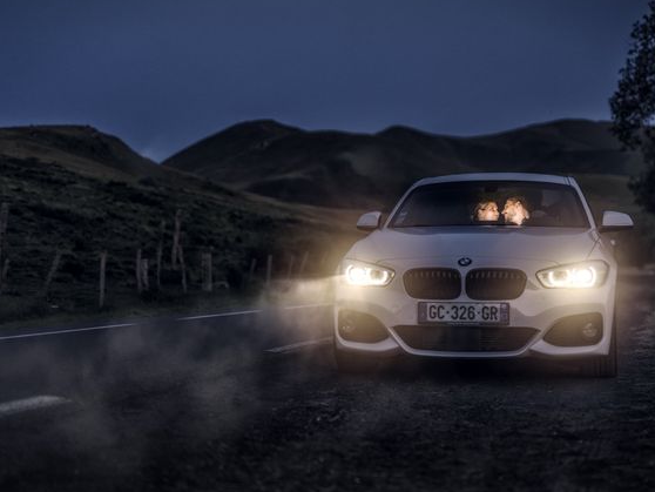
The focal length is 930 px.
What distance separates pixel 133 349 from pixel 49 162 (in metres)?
71.8

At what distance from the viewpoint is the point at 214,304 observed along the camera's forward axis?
19.5m

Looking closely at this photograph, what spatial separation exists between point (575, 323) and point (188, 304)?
13.6 metres

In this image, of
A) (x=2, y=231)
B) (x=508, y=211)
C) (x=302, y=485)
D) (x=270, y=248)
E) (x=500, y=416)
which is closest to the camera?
(x=302, y=485)

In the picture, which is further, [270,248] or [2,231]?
[270,248]

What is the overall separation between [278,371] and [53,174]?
202ft

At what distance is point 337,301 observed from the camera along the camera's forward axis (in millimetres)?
7671

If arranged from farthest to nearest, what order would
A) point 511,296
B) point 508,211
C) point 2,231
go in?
point 2,231
point 508,211
point 511,296

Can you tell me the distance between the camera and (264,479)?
4.28 m

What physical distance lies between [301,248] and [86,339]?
41158 millimetres

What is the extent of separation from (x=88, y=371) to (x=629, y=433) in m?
4.55

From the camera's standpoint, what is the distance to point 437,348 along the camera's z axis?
7151 mm

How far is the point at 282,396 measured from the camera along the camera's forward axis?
21.6ft

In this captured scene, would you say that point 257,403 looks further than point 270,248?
No

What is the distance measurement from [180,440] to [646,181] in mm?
43982

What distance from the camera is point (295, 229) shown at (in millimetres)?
77712

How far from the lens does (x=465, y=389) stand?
6911 mm

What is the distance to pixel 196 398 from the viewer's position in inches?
255

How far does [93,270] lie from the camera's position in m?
34.9

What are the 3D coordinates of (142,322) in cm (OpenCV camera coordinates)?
(-266, 110, 1344)

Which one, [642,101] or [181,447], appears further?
[642,101]

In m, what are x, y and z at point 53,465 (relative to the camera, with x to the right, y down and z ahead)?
(-1.32, 1.05, 4.50)

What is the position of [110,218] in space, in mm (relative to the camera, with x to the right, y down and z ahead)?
(-11962, -1493, 51436)
